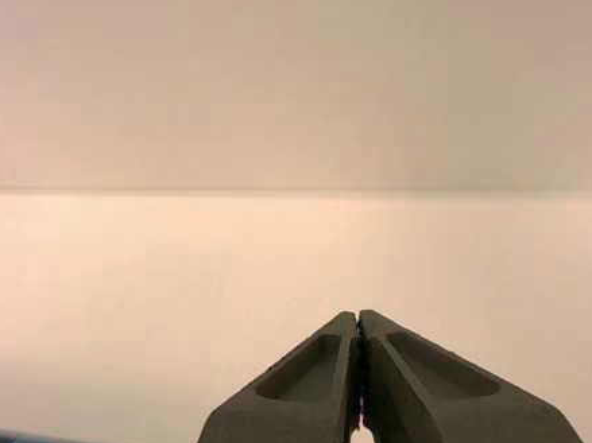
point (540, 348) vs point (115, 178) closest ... point (540, 348)
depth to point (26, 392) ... 18.6 inches
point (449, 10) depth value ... 17.5 inches
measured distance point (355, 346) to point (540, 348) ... 14.2 inches
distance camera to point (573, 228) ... 19.8 inches
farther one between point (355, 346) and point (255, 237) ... point (255, 237)
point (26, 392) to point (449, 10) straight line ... 18.0 inches
